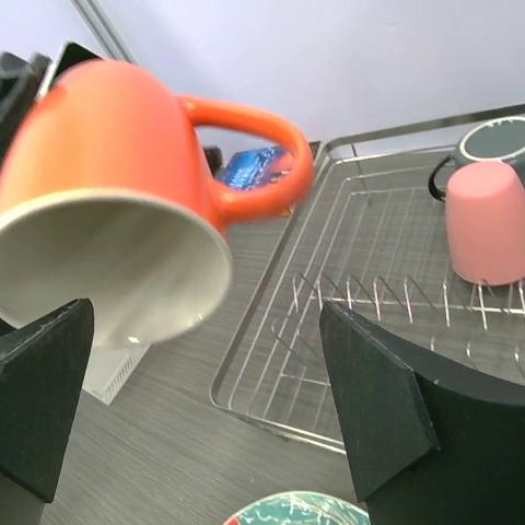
<question>Would the pink cup survive a crop that discards the left half of the image? Format: JSON</question>
<answer>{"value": "yes"}</answer>
<question>Which side of the pink cup is its far side from the gripper, left or right, as the camera sees it? Format: JSON</question>
<answer>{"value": "right"}</answer>
